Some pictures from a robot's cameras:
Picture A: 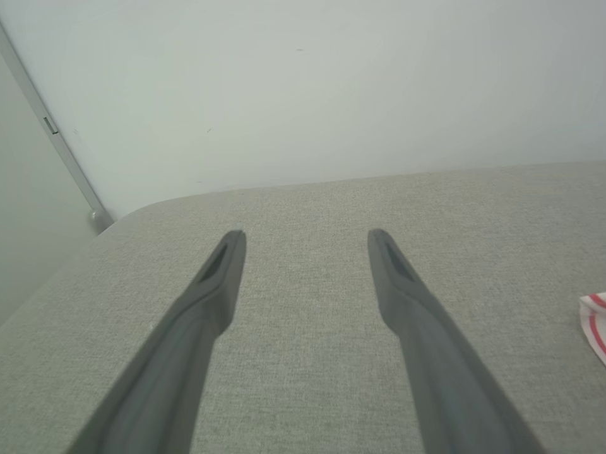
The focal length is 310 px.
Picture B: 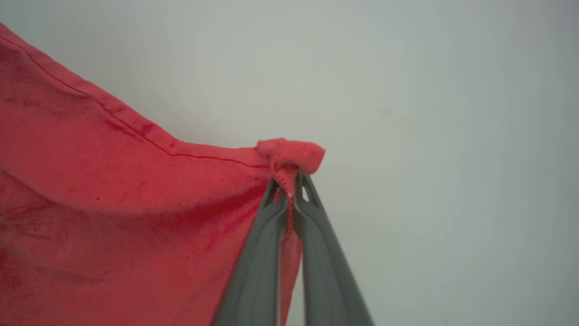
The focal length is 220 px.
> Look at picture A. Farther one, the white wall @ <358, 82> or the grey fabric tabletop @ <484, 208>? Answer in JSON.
{"answer": "white wall"}
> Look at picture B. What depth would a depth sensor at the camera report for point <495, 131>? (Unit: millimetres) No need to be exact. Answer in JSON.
{"answer_mm": 280}
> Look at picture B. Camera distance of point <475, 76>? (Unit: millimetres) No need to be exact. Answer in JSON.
{"answer_mm": 273}
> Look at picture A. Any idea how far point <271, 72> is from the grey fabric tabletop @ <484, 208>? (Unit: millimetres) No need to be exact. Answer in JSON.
{"answer_mm": 422}
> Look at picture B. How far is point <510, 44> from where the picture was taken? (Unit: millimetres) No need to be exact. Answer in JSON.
{"answer_mm": 263}
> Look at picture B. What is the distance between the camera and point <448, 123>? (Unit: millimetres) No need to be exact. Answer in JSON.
{"answer_mm": 288}
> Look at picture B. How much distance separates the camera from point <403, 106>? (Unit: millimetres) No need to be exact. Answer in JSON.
{"answer_mm": 293}
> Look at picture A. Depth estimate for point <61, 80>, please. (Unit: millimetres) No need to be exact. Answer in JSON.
{"answer_mm": 608}
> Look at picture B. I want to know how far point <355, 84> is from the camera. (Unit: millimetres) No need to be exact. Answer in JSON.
{"answer_mm": 299}
